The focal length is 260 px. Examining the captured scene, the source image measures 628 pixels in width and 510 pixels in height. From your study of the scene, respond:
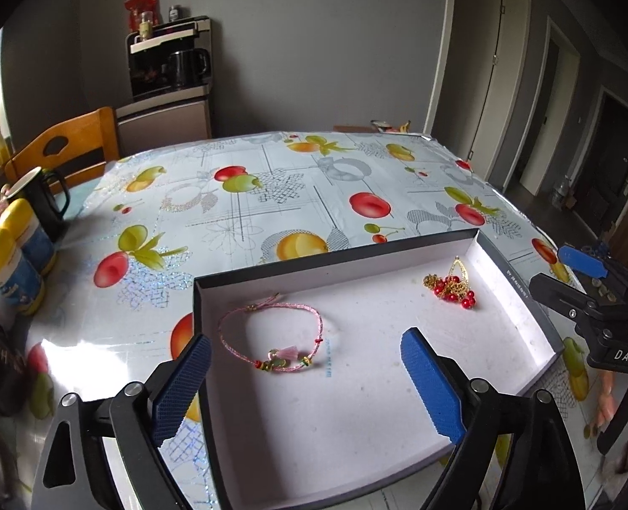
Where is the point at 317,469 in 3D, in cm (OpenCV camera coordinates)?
(0.3, 13.7, 12.4)

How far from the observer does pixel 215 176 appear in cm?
36.8

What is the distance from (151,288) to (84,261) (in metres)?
0.133

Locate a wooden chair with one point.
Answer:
(67, 146)

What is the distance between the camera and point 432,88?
125.1cm

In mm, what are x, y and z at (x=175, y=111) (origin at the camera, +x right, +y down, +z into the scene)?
(-502, -534, 748)

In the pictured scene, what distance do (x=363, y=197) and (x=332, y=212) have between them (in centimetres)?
6.0

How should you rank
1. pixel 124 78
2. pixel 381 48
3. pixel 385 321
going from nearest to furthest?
pixel 385 321, pixel 124 78, pixel 381 48

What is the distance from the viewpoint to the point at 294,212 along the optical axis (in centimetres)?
31.1

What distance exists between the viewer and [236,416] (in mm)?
146

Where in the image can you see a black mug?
(46, 196)

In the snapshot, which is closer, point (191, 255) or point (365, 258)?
point (365, 258)

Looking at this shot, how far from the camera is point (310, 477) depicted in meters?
0.120

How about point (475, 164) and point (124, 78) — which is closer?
point (124, 78)

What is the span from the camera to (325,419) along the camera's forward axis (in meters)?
0.150

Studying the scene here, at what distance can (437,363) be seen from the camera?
0.081 m

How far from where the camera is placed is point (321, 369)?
0.578 feet

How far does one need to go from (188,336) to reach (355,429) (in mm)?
149

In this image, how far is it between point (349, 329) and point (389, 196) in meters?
0.225

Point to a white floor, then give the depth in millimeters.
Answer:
[349,427], 146 millimeters
